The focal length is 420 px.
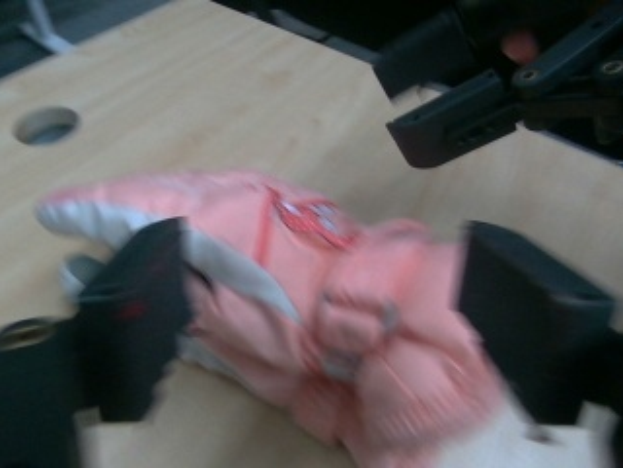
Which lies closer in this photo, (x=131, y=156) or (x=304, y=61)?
(x=131, y=156)

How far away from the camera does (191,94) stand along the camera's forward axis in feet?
1.19

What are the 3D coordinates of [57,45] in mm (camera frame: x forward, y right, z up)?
(1402, -888, 657)

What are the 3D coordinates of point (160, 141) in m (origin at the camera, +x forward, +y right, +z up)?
(0.322, -0.118, 0.072)

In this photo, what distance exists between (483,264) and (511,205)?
25.0 centimetres

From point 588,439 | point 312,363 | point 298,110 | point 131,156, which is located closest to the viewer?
point 312,363

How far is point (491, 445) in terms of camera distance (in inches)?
8.22

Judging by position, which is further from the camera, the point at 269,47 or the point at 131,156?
the point at 269,47

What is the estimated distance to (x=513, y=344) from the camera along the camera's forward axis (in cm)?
7.9

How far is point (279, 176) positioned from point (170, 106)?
0.406ft

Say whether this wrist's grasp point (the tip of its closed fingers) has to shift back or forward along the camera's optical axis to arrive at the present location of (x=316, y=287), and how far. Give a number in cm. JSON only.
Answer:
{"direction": "forward", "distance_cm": 4.7}

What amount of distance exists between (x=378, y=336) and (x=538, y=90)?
0.332ft

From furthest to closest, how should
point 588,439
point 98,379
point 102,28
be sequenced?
point 102,28 > point 588,439 > point 98,379

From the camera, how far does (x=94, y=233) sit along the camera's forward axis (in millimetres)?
185

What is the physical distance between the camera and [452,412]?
0.482ft

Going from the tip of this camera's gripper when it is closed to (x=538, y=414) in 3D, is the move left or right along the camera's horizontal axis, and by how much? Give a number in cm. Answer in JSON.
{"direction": "right", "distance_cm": 3.6}

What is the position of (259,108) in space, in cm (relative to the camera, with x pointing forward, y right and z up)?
(35.9, -4.5, 10.8)

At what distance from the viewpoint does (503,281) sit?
81 millimetres

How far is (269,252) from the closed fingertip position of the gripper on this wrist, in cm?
5.4

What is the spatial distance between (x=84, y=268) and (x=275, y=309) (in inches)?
5.10

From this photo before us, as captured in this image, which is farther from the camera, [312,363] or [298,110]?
[298,110]

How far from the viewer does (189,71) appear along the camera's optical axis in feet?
1.26

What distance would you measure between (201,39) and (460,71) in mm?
316

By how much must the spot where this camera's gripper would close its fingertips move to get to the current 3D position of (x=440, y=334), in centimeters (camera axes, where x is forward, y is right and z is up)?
(3.2, 4.1, -2.7)

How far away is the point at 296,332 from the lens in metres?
0.16

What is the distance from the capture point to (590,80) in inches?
5.73

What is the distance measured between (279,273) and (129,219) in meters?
0.07
